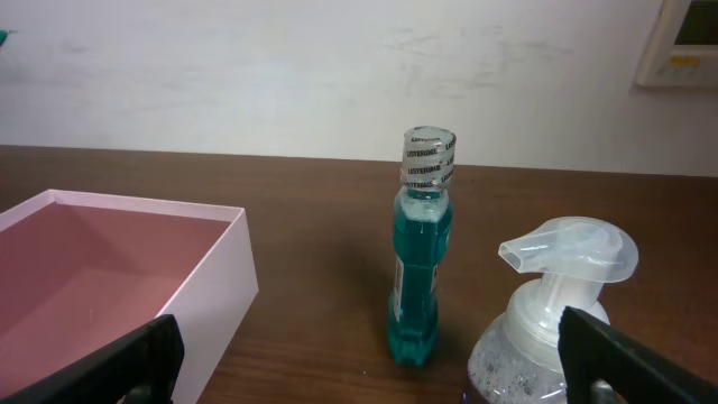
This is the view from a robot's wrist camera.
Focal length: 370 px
Question: With 20 millimeters more along my pointing direction, would I still be short of the small bottle at (577, 248)? Answer in JSON.
Answer: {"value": true}

Question: Closer to the jaws, the white box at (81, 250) or is it the blue mouthwash bottle at (422, 203)? Answer in JSON.
Answer: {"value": "blue mouthwash bottle"}

Question: From the jaws, how far left or right is the small bottle at (577, 248)? (in mm) A rough figure will do. Answer in JSON. Count right as positive.
Answer: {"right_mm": 85}

